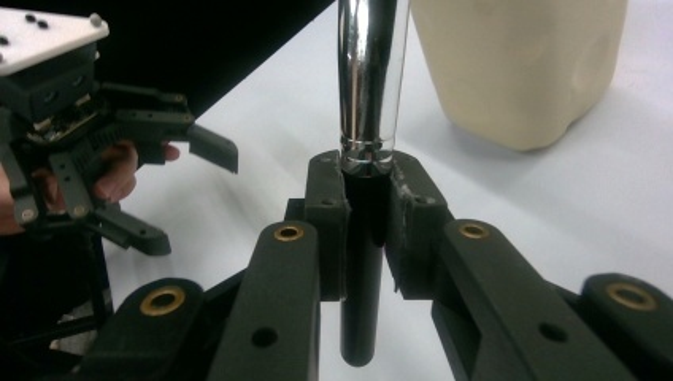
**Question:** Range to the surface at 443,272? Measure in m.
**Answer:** ~0.076 m

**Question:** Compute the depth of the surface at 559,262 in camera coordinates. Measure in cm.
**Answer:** ~16.9 cm

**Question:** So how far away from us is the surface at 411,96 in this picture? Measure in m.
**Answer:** ~0.294 m

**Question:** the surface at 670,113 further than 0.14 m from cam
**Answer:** yes

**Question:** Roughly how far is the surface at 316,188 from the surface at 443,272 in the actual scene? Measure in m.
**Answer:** ~0.036 m

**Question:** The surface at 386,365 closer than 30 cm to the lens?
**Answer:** yes

